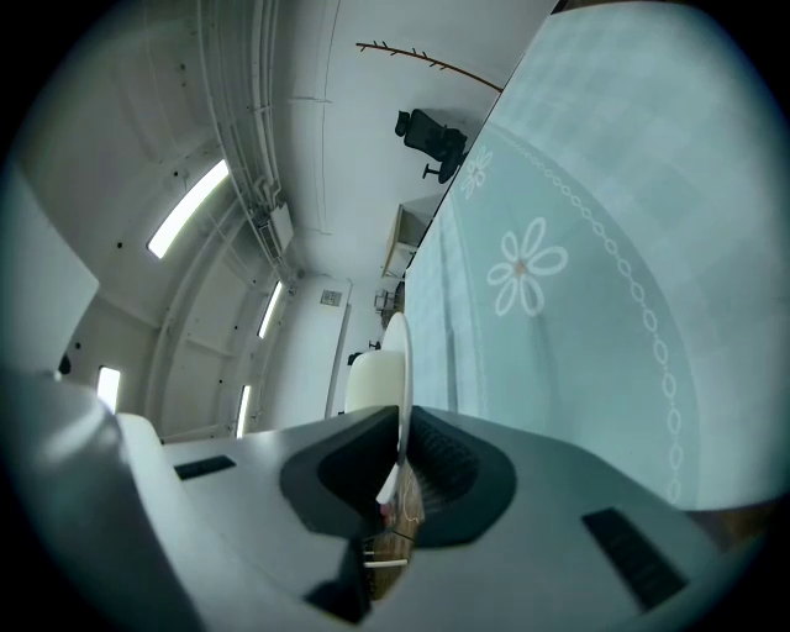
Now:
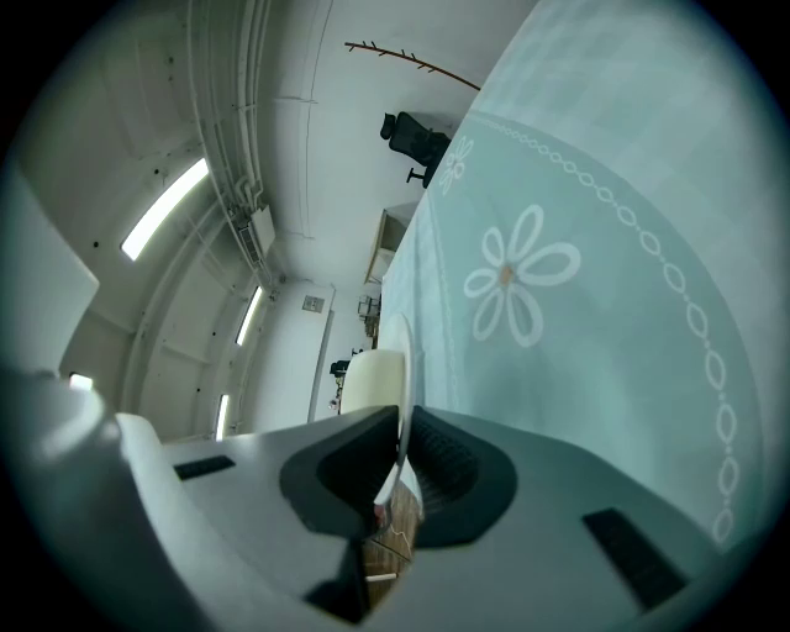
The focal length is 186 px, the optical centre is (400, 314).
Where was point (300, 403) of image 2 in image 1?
[318, 393]
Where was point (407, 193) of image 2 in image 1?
[423, 188]
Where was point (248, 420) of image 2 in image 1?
[268, 410]
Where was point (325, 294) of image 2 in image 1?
[342, 288]
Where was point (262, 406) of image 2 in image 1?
[281, 396]
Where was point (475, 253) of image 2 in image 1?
[496, 251]
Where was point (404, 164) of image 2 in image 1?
[419, 161]
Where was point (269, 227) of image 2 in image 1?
[288, 224]
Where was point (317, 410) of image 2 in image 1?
[335, 401]
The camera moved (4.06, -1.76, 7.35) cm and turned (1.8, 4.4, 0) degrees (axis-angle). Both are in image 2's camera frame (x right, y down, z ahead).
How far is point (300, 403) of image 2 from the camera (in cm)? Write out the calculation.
Same point in image 1: (318, 393)
Lens distortion: too large to triangulate
Depth by eye ≈ 337.1 cm
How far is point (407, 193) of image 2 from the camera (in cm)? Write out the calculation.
Same point in image 1: (423, 188)
Lens distortion: too large to triangulate
Depth by eye ≈ 245.2 cm
